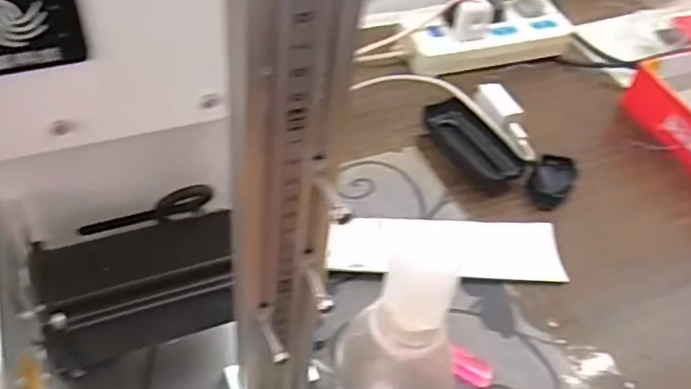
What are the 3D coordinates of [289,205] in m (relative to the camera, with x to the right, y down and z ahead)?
(-0.022, 0.004, 0.245)

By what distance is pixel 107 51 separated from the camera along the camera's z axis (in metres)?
0.27

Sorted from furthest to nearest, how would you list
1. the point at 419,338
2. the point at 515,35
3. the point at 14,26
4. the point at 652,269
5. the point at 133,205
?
the point at 515,35
the point at 652,269
the point at 133,205
the point at 419,338
the point at 14,26

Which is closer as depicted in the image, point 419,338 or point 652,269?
point 419,338

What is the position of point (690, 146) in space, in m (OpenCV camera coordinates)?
(0.332, -0.047, 0.623)

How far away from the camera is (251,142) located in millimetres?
219

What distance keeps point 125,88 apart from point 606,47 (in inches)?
24.98

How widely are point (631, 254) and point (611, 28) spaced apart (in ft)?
1.13

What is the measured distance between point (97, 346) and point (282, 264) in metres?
0.16

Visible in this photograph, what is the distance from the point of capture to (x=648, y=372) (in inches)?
18.81

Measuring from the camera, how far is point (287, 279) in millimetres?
283

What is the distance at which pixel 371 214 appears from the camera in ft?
1.84

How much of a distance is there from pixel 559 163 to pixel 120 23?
43.7 cm

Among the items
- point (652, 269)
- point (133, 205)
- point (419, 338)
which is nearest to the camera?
point (419, 338)

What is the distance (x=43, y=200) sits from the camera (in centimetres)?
35.8

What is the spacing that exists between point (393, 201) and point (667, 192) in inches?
10.42

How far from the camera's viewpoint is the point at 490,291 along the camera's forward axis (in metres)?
0.51

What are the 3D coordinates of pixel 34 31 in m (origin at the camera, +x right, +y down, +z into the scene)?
(-0.125, -0.065, 0.242)

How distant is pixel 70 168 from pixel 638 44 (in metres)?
0.66

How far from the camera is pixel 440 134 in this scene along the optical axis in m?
0.61

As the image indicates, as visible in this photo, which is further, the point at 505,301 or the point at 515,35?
the point at 515,35

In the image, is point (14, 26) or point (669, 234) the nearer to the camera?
point (14, 26)

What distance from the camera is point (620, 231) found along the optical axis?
1.862 ft
